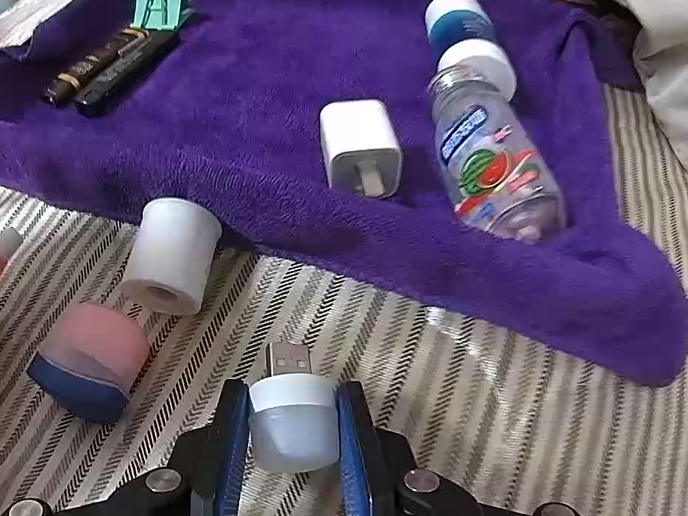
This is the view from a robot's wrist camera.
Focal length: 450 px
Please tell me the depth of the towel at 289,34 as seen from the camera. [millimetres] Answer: 244 mm
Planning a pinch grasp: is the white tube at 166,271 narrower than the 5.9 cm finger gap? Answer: Yes
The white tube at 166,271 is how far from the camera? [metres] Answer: 0.139 m
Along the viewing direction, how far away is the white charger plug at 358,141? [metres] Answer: 0.152 m
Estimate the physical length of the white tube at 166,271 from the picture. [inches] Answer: 1.5 in
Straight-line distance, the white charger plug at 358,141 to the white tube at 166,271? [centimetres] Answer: 7.8 cm
